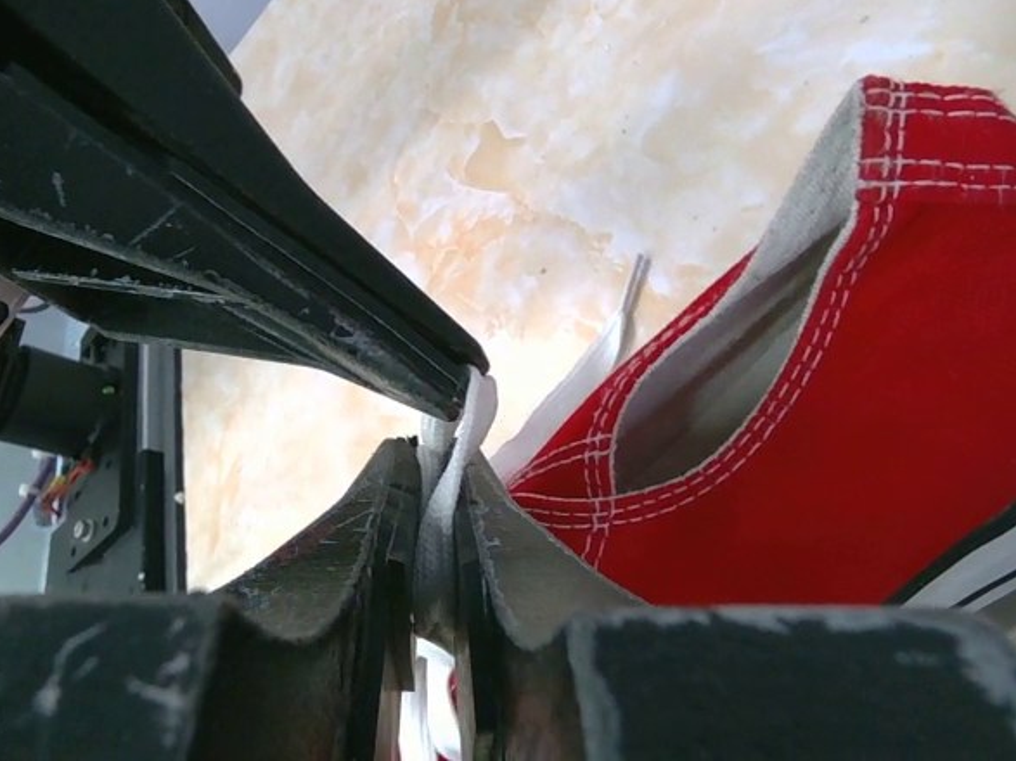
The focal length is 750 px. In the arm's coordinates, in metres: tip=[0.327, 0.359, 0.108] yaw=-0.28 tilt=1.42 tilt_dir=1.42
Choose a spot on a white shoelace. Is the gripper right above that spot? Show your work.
White shoelace: at (426, 722)
Going straight down, the gripper lands at: (653, 543)
Gap right in the image ≈ -0.043 m
Gap up in the image ≈ -0.045 m
Image right, in the arm's axes = (cos(yaw), sin(yaw)) = (cos(-0.28), sin(-0.28)) = (0.961, -0.276)
Image up, in the arm's axes = (-sin(yaw), cos(yaw)) = (0.276, 0.961)
Move = gap right · image right + gap up · image up = -0.043 · (0.961, -0.276) + (-0.045) · (0.276, 0.961) = (-0.054, -0.031) m
Goal = tip + move = (0.327, 0.359) + (-0.054, -0.031) = (0.273, 0.328) m
Length of the move = √((-0.054)² + (-0.031)²) = 0.062 m
Lined up (within 0.02 m)? 0.062 ≥ 0.02, so no
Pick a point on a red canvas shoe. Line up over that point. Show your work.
Red canvas shoe: at (885, 428)
Going straight down, the gripper lands at: (653, 543)
Gap right in the image ≈ 0.074 m
Gap up in the image ≈ -0.006 m, ignoring height (the point only appears above the landing spot because of the viewpoint)
Image right, in the arm's axes = (cos(yaw), sin(yaw)) = (cos(-0.28), sin(-0.28)) = (0.961, -0.276)
Image up, in the arm's axes = (-sin(yaw), cos(yaw)) = (0.276, 0.961)
Move = gap right · image right + gap up · image up = 0.074 · (0.961, -0.276) + (-0.006) · (0.276, 0.961) = (0.069, -0.026) m
Goal = tip + move = (0.327, 0.359) + (0.069, -0.026) = (0.396, 0.333) m
Length of the move = √(0.069² + (-0.026)²) = 0.074 m
Lined up before the move (within 0.02 m)? 0.074 ≥ 0.02, so no
